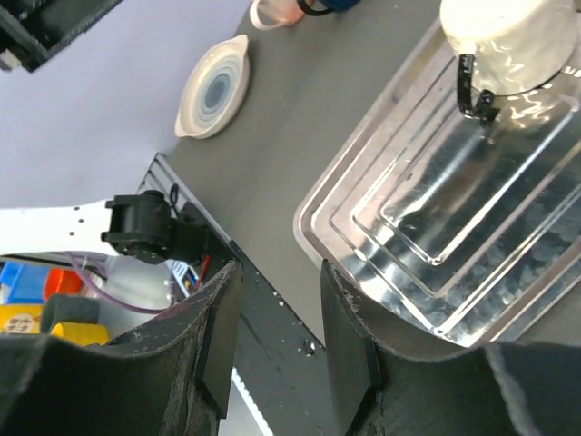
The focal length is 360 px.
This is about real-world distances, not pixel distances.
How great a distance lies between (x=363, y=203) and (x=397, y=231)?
0.054m

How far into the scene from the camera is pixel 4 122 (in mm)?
603

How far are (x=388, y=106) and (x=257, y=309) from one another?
11.67 inches

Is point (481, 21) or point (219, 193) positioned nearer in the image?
point (481, 21)

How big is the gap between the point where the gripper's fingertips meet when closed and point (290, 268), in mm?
301

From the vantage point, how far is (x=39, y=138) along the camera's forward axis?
64.3 centimetres

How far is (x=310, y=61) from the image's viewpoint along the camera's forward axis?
516mm

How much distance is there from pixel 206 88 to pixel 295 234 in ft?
1.320

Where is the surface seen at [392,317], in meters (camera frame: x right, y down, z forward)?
(0.026, 0.024, 0.090)

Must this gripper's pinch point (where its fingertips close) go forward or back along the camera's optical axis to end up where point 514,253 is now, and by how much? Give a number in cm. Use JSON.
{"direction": "forward", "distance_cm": 13.9}

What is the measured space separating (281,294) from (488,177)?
0.864 ft

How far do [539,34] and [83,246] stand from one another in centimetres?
52.5

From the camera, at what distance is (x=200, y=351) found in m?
0.076

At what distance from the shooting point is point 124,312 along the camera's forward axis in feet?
2.295

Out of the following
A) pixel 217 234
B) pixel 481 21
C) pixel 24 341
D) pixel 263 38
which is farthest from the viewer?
pixel 263 38

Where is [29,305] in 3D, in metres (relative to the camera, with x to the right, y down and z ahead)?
(-0.604, 0.196, 0.814)

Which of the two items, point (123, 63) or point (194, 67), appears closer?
point (123, 63)

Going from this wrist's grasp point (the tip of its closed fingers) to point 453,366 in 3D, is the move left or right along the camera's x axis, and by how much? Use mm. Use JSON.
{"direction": "right", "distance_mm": 22}

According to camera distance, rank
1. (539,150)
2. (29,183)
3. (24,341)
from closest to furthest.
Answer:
(24,341)
(539,150)
(29,183)

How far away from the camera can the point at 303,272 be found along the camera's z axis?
431 millimetres

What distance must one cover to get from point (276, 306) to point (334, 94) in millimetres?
284

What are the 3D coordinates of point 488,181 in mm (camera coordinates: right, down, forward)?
(177, -36, 315)

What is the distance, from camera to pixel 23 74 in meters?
0.584

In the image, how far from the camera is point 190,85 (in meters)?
0.709

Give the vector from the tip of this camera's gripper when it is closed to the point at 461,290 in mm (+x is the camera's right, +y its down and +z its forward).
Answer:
(153, 40, 159)

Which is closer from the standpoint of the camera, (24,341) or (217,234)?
(24,341)

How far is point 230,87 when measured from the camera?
628 millimetres
